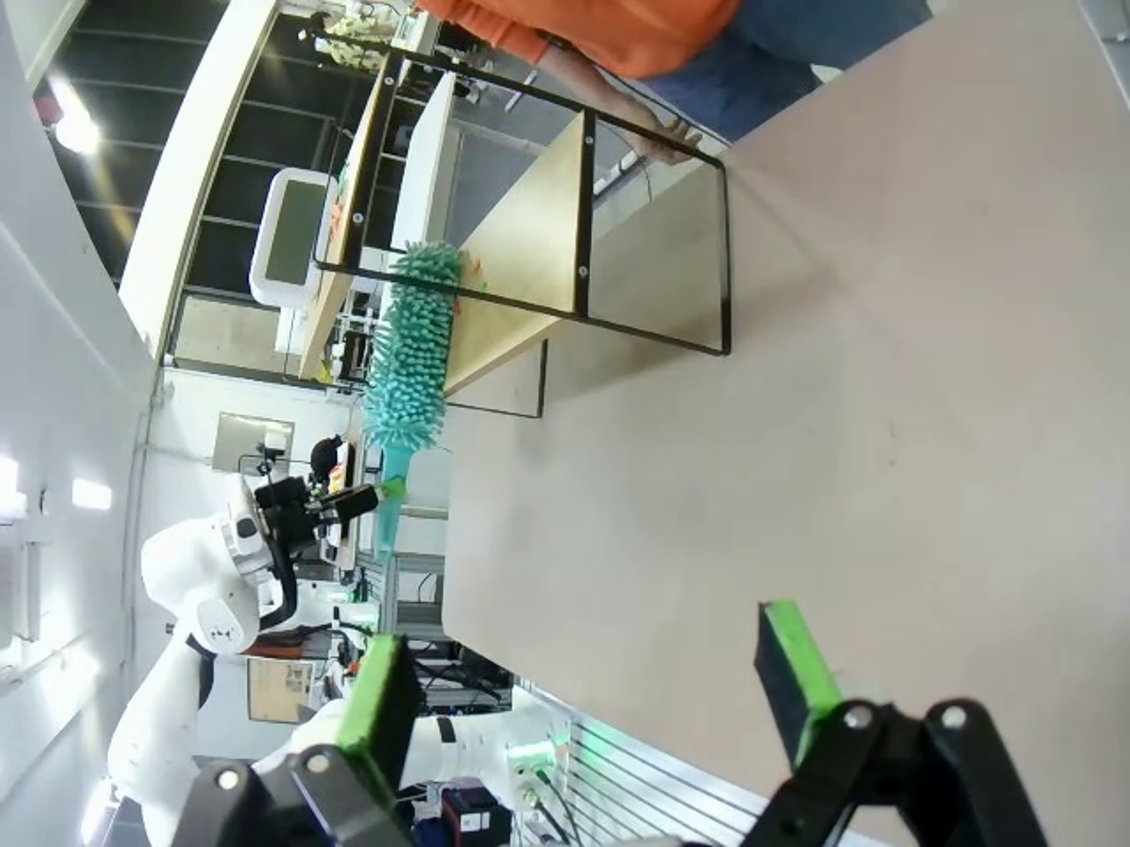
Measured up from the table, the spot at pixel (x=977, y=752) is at 268 millimeters.
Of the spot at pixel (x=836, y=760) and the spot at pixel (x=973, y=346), the spot at pixel (x=973, y=346) is lower.
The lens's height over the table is 373 millimeters.
